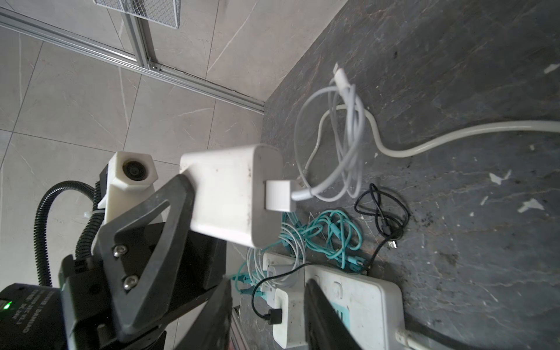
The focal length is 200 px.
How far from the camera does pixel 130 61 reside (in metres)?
0.636

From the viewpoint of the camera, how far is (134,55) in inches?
25.17

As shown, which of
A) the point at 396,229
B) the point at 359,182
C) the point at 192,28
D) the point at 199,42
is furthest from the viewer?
the point at 199,42

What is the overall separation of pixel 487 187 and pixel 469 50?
0.119m

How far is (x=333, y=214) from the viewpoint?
0.303m

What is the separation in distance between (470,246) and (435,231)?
0.025 meters

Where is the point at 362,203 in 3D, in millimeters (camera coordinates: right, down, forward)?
(126, 37, 260)

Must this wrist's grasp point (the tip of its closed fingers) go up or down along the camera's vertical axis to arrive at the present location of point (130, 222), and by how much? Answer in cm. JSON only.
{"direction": "up", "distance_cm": 2.2}

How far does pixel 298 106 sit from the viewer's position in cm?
47.7

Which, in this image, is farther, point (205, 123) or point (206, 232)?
point (205, 123)

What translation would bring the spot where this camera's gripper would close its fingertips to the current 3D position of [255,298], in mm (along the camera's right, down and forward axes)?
(-31, 264, 435)

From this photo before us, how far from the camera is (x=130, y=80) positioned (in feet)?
2.141

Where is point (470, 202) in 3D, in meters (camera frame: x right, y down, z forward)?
(0.168, 0.022, 0.162)

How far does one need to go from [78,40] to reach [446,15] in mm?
874

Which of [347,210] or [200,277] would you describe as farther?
[347,210]

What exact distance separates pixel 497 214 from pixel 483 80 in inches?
4.18

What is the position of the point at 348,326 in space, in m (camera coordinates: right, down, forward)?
(0.088, 0.156, 0.215)

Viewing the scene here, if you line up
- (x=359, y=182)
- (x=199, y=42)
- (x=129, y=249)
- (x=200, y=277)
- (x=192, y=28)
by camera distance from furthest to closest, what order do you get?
(x=199, y=42) → (x=192, y=28) → (x=359, y=182) → (x=200, y=277) → (x=129, y=249)

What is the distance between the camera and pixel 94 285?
4.76 inches

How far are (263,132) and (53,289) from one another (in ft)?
1.989

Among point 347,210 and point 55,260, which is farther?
point 55,260

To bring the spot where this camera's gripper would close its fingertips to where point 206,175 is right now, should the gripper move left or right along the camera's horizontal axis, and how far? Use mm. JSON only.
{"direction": "left", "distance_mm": 32}

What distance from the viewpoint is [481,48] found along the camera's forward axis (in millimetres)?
172

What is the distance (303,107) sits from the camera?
446 millimetres

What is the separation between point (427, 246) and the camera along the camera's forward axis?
0.606ft

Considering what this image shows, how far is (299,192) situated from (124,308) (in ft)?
0.363

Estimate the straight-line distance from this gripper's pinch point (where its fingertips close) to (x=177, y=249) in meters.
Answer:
0.051
